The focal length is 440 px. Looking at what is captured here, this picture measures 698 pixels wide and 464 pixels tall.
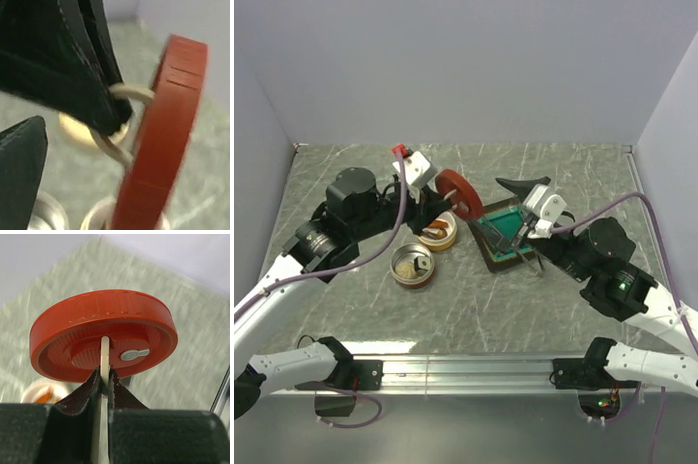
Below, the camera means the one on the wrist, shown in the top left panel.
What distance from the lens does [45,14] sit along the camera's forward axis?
0.681 feet

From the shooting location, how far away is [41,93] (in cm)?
23.6

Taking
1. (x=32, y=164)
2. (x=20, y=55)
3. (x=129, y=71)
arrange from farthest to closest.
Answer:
(x=129, y=71)
(x=20, y=55)
(x=32, y=164)

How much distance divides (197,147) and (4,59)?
58.5cm

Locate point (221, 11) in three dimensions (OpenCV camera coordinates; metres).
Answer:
(0.209, -0.203, 0.829)

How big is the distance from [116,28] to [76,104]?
0.762 meters

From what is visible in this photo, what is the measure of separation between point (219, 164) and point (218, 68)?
216 millimetres

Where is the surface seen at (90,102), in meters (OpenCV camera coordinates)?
(-0.012, -0.007, 0.234)

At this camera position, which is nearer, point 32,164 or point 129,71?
point 32,164

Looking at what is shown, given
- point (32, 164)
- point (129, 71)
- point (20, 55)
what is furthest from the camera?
point (129, 71)

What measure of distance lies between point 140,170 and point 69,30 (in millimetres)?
73

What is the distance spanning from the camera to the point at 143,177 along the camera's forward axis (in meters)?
0.193

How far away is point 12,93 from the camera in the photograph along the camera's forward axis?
234 mm

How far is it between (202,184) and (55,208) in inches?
10.14

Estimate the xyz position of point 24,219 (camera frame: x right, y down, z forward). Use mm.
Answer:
(-26, 31, 138)

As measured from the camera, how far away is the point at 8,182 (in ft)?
0.407

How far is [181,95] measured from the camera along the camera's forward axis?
194 mm

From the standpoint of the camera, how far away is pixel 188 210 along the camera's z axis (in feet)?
2.193

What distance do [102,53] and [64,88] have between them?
2.6cm

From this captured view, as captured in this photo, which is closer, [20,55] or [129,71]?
[20,55]

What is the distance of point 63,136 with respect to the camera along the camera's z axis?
28.01 inches

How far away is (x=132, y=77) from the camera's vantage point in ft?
2.840
